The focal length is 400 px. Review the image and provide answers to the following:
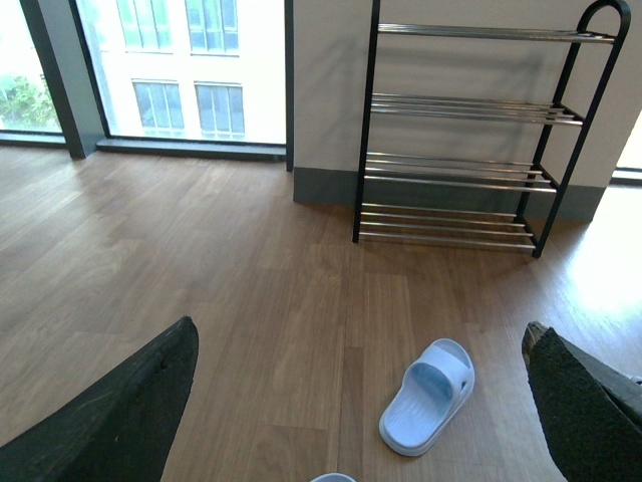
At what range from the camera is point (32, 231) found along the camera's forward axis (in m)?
1.14

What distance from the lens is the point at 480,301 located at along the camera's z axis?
34.68 inches

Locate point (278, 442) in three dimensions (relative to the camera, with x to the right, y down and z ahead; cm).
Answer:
(-6.5, 30.4, 61.8)

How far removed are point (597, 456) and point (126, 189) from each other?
4.958 feet

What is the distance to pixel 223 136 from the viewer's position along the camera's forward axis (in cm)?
178.2

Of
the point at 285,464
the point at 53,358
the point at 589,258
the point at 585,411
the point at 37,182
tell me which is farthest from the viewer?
the point at 37,182

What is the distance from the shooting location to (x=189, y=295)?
35.31 inches

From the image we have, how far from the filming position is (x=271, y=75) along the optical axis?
63.33 inches

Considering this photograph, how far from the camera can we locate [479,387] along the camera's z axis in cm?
70.0

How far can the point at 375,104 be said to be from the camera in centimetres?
101.0

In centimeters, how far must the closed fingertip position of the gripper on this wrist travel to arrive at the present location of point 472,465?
61.9

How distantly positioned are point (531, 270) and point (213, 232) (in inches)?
33.16

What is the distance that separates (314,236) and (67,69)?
1217 millimetres

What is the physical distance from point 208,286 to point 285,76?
86.1 cm

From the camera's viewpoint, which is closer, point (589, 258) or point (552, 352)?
point (552, 352)

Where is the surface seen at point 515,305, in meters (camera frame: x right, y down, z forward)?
(0.427, 0.131, 0.872)

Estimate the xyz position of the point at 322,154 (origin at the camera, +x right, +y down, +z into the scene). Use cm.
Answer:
(0.7, -26.5, 115.7)

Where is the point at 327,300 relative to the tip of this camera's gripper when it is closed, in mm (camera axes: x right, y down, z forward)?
(8, 99, 780)

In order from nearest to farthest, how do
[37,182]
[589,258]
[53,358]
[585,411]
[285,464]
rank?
[585,411], [285,464], [53,358], [589,258], [37,182]

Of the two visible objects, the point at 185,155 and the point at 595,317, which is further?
the point at 185,155

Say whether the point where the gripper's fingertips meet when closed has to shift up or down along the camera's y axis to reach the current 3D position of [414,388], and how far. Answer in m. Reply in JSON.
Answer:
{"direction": "down", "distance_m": 0.214}

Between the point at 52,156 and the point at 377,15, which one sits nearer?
the point at 377,15

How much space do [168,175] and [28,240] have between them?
0.52 meters

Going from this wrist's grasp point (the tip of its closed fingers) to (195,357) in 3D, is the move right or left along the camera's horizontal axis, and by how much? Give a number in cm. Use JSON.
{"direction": "left", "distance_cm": 4.0}

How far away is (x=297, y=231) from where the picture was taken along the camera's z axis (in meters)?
1.14

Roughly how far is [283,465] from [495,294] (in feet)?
1.93

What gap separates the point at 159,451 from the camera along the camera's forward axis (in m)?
0.08
